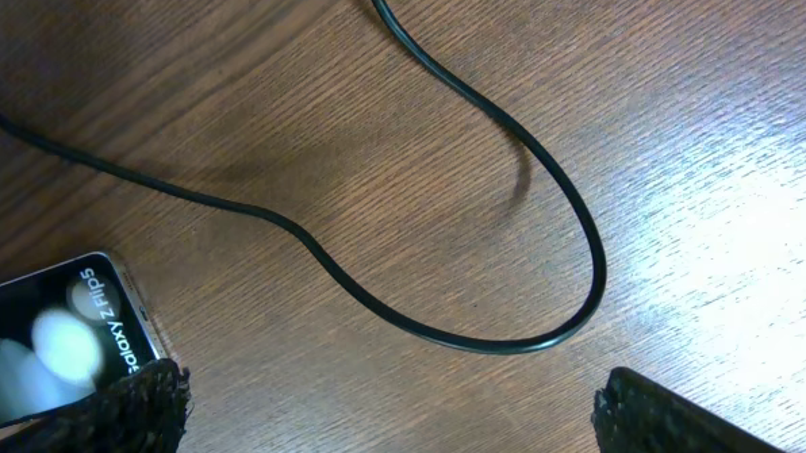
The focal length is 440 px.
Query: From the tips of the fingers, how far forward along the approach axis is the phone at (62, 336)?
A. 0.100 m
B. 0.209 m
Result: A
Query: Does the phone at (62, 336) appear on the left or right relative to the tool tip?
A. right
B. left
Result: B
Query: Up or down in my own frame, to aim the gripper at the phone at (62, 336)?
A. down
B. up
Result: A
